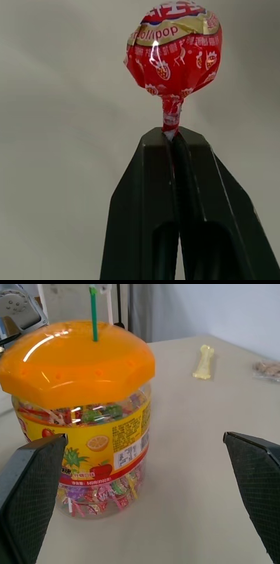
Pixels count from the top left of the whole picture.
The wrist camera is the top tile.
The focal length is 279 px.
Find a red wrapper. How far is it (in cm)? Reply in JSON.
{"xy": [174, 48], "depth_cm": 7.9}
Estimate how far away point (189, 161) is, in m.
0.073
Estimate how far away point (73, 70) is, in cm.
13.7
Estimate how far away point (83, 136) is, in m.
0.141
